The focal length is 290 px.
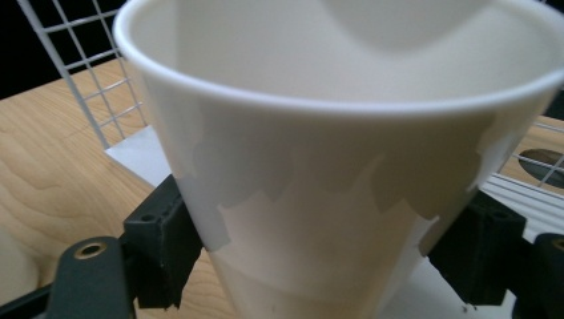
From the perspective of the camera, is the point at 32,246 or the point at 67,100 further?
the point at 67,100

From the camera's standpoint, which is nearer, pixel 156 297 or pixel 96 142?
pixel 156 297

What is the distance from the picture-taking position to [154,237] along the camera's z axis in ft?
0.208

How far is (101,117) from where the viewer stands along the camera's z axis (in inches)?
12.70

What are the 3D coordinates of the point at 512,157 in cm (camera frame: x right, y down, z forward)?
(20.0, -0.1, 24.8)

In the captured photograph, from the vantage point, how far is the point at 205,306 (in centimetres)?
16.6

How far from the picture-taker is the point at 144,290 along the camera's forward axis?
0.068 m

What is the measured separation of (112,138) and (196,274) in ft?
0.610

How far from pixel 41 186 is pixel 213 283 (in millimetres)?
184

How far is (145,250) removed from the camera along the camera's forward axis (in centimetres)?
6.5

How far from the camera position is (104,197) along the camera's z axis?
23.2 centimetres

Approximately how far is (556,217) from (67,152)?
40.0cm

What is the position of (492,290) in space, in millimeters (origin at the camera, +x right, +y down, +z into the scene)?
(50, 31, 68)

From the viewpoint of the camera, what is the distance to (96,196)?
23.4 cm

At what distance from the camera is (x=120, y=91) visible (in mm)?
366

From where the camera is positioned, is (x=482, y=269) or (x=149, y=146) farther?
(x=149, y=146)

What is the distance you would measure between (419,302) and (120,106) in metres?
0.349

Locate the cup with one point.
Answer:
(333,153)
